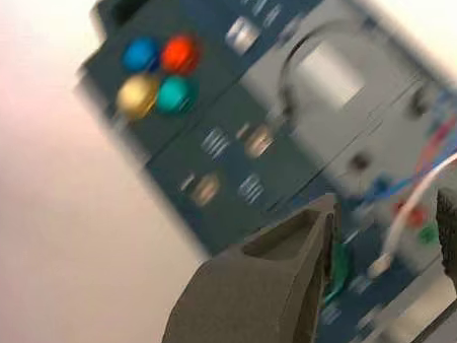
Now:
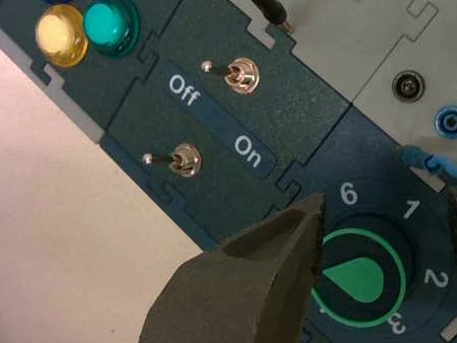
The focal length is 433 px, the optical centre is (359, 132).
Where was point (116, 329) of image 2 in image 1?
[76, 339]
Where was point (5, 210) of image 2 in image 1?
[3, 222]
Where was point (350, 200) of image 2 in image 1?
hidden
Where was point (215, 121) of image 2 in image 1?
[233, 165]
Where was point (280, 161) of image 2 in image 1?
[271, 197]
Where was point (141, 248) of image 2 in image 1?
[123, 266]
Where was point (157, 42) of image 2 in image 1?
[205, 110]
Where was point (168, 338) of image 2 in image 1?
on the gripper
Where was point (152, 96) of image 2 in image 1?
[192, 143]
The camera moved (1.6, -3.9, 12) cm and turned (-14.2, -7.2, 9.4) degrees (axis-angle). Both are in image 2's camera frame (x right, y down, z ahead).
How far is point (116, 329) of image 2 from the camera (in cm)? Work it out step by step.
In image 1: (76, 339)
Lens distortion: small
Corrected for the turn = (76, 339) rotated by (14.2, 7.2, -9.4) degrees = (191, 243)
Disparity in y = 243 - 329 = -86 px
Pixels from centre = 243 - 132 = 111 px
Depth = (focal length · move down - pixels from centre · move ahead) / disparity = (433 · (-3.9) - 111 · 12) / (-86) = (-1688.7 - 1332) / (-86) = -3020.7 / (-86) = 35.1 cm
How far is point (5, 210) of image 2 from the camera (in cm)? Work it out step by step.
In image 1: (3, 222)
Lens distortion: too large to triangulate
Depth by eye ≈ 37.8 cm
